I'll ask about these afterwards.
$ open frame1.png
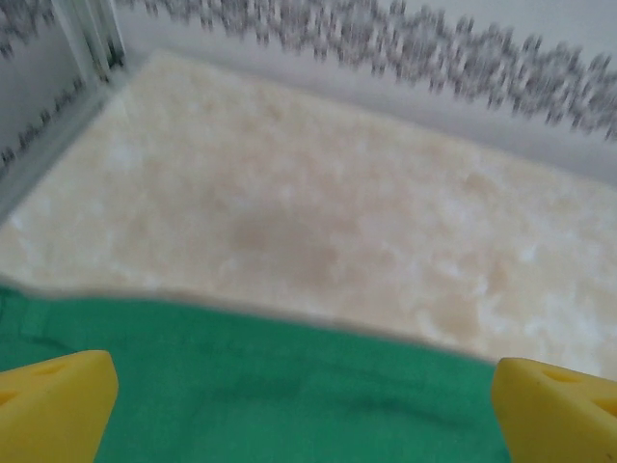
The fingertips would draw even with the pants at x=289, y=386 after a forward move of 10.3 cm.
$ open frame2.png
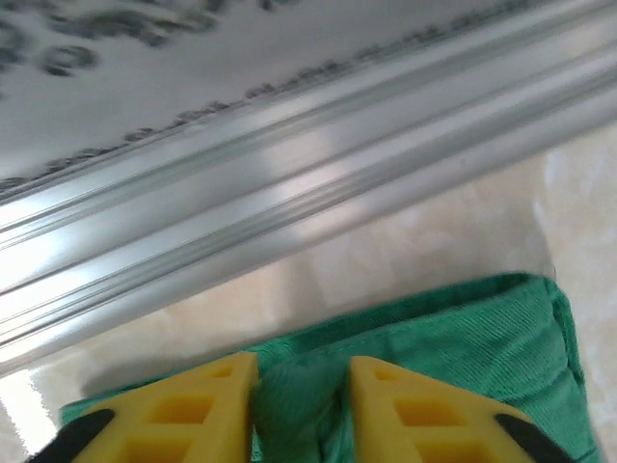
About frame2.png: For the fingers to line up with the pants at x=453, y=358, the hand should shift 5.2 cm right.
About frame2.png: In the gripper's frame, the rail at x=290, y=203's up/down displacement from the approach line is 1.5 cm up.
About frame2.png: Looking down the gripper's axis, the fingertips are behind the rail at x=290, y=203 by 7.7 cm.
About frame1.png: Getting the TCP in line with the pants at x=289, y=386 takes 0.9 cm left and 11.8 cm down.
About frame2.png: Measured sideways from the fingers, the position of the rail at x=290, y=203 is 0.6 cm left.
